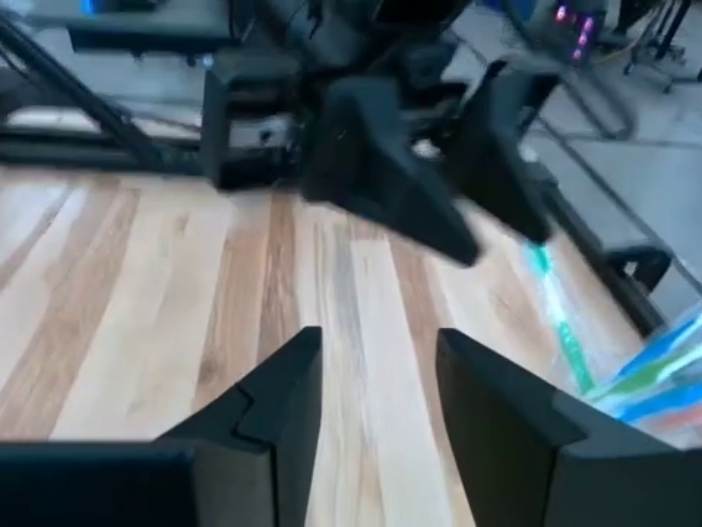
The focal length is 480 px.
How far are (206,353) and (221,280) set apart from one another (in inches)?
3.43

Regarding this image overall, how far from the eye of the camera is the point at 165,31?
2.709ft

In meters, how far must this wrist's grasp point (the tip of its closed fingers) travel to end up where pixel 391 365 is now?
0.292

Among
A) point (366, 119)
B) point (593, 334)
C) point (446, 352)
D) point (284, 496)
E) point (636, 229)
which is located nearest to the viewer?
point (284, 496)

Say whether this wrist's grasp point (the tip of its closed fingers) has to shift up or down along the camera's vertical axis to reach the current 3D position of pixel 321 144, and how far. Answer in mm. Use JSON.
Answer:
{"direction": "up", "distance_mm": 65}

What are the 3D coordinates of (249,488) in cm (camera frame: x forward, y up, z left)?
(4.8, -2.3, 1.0)

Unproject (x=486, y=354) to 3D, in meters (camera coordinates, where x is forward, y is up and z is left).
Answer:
(0.090, -0.017, -0.025)

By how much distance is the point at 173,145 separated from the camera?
0.580 metres

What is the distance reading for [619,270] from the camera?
1.676ft

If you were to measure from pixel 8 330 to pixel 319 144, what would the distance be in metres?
0.331

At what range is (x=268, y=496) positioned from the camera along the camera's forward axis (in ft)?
0.185

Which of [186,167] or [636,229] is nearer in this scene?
[186,167]

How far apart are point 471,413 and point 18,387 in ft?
1.187

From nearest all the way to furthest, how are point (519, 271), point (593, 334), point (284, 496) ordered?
point (284, 496), point (593, 334), point (519, 271)

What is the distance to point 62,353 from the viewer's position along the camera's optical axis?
356mm

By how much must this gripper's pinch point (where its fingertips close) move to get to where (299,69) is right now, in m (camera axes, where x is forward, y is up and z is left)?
(0.072, 0.093, 0.027)

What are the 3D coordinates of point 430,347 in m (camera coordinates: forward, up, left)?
(0.413, -0.073, -0.069)

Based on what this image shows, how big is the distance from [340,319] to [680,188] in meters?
3.004

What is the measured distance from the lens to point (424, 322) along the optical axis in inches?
17.17

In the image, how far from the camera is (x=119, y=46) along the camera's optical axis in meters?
0.827

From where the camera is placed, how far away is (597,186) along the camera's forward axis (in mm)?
2597

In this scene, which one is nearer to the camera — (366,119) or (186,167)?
(366,119)

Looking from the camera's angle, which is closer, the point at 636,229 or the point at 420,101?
the point at 420,101

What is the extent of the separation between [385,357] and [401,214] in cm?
23.4

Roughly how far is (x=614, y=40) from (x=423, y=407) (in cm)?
533.5

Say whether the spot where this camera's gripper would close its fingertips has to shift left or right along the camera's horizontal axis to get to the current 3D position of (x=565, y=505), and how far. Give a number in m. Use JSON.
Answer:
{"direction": "right", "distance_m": 0.019}

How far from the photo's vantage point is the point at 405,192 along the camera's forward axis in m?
0.180
